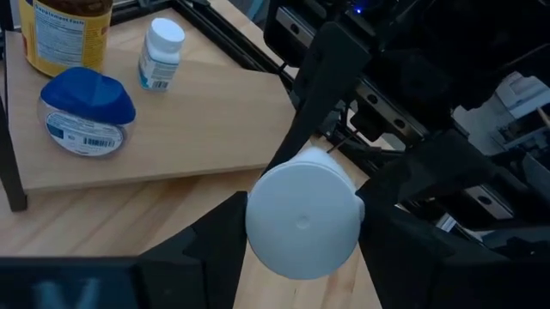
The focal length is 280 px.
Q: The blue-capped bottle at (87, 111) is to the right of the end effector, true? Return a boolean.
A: false
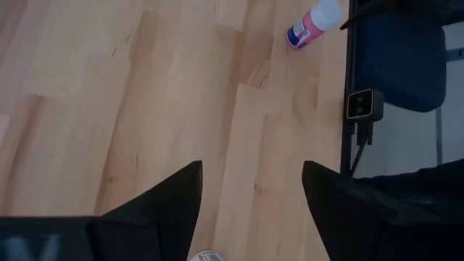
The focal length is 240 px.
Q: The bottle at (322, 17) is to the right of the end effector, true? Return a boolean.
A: true
